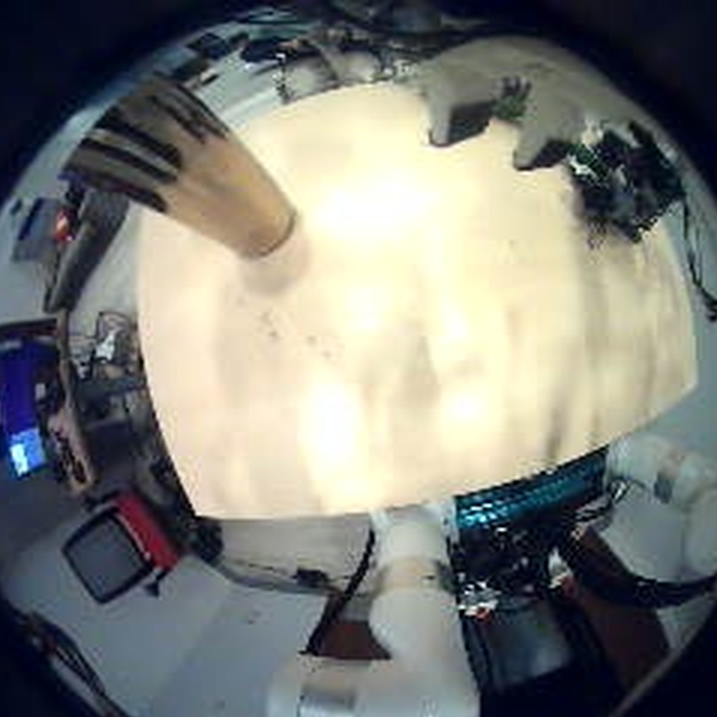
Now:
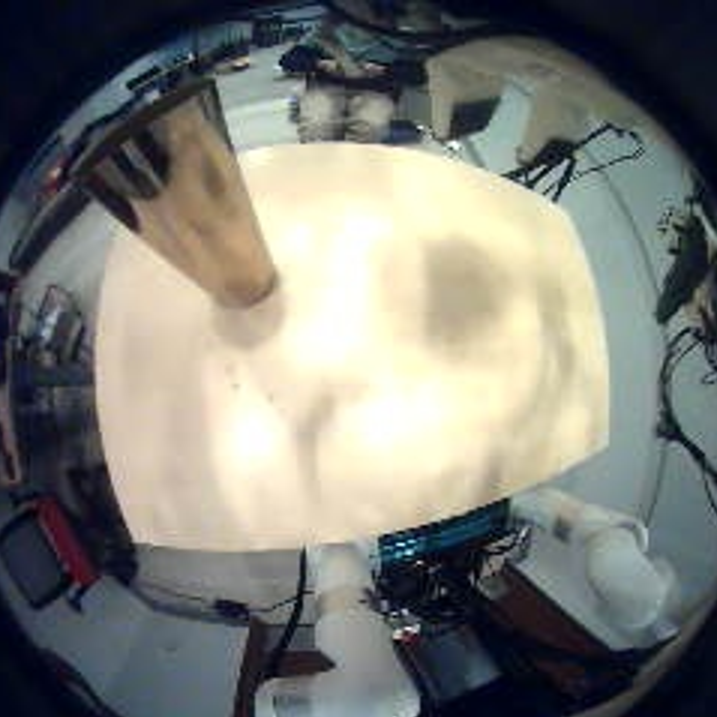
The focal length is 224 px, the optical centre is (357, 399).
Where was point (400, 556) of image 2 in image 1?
[480, 521]
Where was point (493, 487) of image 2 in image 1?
[585, 436]
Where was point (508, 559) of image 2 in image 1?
[591, 527]
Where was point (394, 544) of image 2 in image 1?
[473, 507]
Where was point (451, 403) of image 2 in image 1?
[531, 321]
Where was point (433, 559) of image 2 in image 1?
[518, 525]
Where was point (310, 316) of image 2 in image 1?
[341, 243]
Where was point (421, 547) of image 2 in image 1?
[504, 510]
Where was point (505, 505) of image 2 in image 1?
[601, 458]
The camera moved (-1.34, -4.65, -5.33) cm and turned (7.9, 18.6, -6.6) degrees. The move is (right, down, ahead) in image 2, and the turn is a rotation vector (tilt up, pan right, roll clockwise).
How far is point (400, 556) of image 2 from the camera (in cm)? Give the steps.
Match in image 1: (480, 521)
Lens distortion: too large to triangulate
Estimated depth ≈ 40.3 cm
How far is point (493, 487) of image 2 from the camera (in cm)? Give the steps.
Match in image 1: (585, 436)
Lens distortion: too large to triangulate
Estimated depth ≈ 37.0 cm
